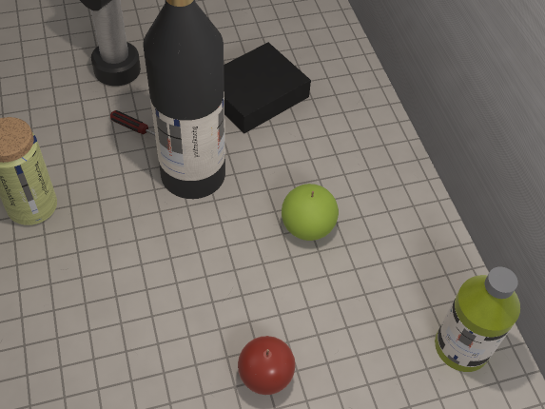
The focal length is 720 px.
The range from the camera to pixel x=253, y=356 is 77cm.
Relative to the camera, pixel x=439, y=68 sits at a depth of 150cm.
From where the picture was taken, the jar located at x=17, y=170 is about 83cm away.
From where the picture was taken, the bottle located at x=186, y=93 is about 80cm away.
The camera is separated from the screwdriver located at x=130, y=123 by 101cm.
